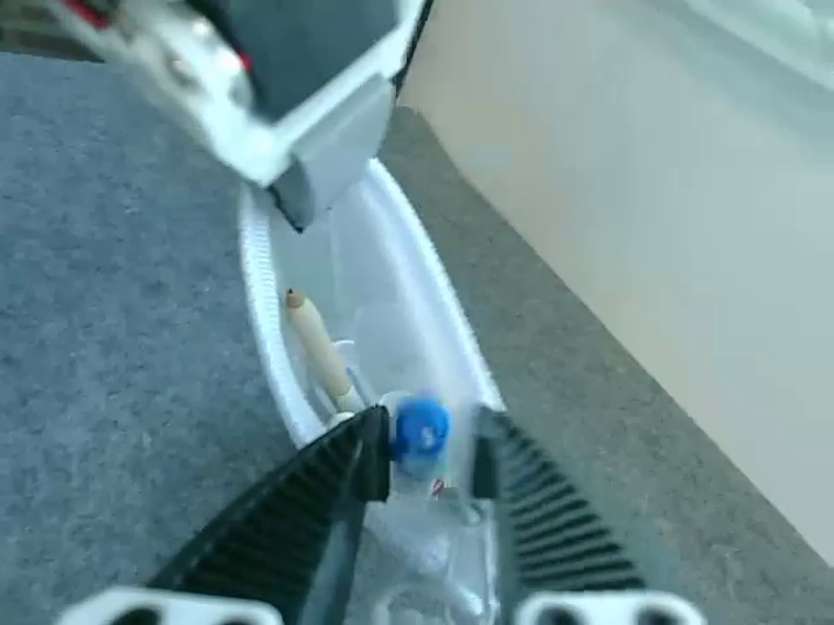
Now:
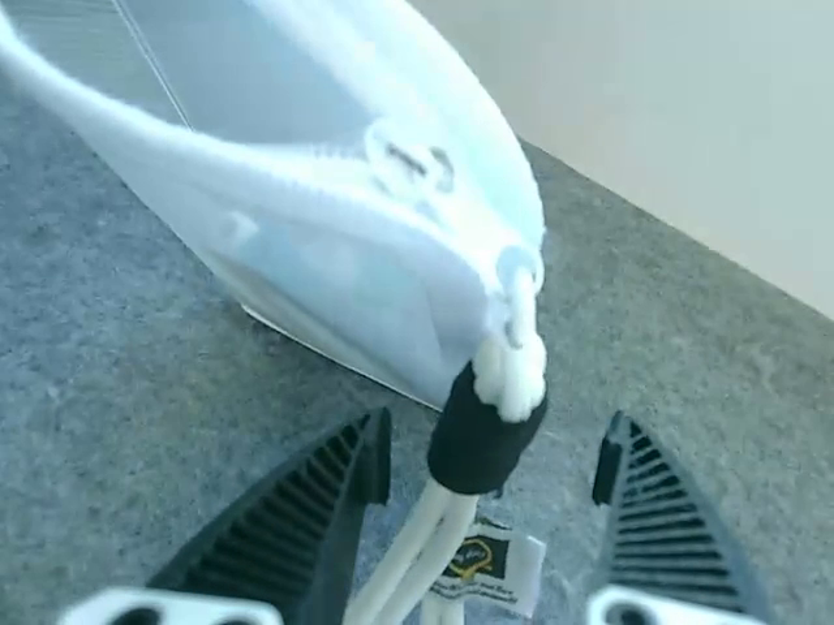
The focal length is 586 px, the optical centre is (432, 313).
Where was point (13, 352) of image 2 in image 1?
[121, 393]
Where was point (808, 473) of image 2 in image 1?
out of view
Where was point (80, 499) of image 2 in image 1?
[151, 542]
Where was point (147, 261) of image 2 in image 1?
[237, 334]
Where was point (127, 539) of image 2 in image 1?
hidden
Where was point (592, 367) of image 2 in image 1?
hidden
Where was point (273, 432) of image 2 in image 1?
hidden
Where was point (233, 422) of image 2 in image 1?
hidden
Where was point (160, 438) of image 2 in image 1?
[221, 503]
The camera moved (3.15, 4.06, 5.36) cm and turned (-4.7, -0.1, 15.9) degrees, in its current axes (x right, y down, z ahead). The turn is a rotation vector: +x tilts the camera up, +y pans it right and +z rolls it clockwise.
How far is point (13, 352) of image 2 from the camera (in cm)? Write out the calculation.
Match in image 1: (121, 393)
Lens distortion: small
Corrected for the turn = (121, 393) rotated by (4.7, 0.1, -15.9) degrees = (153, 426)
Disparity in x = 153 - 13 = 140 px
Pixels from centre = 153 - 432 = -279 px
Depth = (focal length · move right - pixels from centre · move ahead) / disparity = (586 · 3.15 - (-279) · 5.36) / 140 = (1845.9 - (-1495.44)) / 140 = 3341.34 / 140 = 23.9 cm
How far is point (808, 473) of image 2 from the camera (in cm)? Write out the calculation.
Match in image 1: out of view, so can't triangulate
Estimated depth ≈ 27.7 cm
